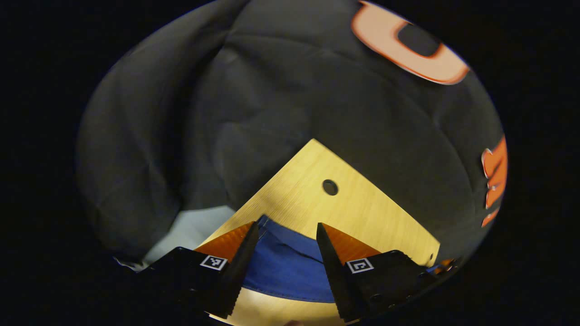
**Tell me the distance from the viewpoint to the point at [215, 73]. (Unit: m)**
0.306 metres

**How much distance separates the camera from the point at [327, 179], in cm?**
41.7 centimetres

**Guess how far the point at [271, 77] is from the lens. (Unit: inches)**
12.8 inches

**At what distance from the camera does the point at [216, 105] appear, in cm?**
40.9 centimetres

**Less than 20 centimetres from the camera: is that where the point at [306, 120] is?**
No

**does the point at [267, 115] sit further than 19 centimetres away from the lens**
Yes

